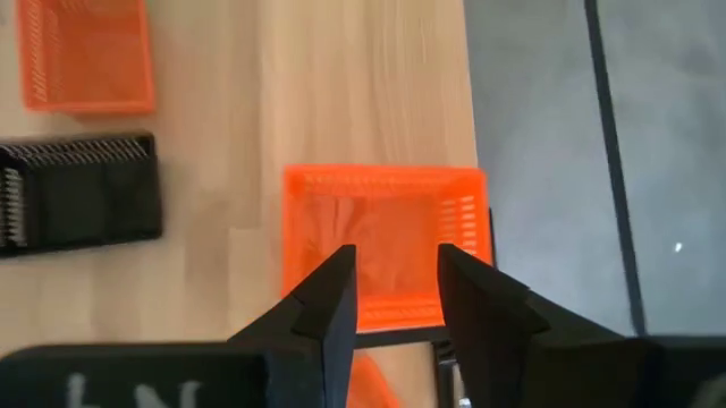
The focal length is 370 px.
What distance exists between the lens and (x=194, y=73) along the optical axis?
44.4 centimetres

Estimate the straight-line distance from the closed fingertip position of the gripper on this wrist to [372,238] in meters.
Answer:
0.198

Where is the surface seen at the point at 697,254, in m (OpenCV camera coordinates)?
(1.608, 0.251, 1.731)

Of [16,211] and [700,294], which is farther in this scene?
[700,294]

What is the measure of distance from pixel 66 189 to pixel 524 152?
1554 mm

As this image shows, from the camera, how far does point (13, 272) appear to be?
375 millimetres

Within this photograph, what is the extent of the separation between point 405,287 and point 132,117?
0.364 metres

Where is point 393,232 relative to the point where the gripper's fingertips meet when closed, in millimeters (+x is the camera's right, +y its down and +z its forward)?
(16, 7, 201)

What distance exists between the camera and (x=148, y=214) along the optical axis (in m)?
0.411

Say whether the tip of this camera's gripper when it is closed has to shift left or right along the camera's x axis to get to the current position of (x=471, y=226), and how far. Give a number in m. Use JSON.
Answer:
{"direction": "right", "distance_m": 0.073}

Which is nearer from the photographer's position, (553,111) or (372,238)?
(372,238)

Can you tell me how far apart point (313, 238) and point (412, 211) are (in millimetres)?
87

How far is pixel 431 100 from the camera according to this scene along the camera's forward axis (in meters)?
0.343

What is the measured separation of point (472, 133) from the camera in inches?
13.65

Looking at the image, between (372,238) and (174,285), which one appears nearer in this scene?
(372,238)

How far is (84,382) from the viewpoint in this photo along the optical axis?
3.4cm

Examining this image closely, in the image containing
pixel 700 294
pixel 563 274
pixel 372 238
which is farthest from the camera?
pixel 700 294

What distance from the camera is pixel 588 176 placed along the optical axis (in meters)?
1.621

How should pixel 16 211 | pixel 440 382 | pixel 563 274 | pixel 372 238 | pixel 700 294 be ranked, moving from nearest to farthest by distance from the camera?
pixel 372 238 < pixel 16 211 < pixel 440 382 < pixel 563 274 < pixel 700 294

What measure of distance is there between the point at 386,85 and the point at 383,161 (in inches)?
2.84

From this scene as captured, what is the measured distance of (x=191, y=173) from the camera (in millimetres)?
429

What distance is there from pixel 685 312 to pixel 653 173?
65.8 centimetres

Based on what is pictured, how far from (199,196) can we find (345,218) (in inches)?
8.58

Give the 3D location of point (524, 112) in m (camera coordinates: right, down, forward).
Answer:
(0.704, -0.389, 1.574)

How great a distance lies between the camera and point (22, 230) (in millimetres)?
373

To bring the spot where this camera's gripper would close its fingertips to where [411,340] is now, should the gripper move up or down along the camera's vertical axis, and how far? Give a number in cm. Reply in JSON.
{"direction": "down", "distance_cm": 9.0}

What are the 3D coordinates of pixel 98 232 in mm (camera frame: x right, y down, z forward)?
(-292, 34, 398)
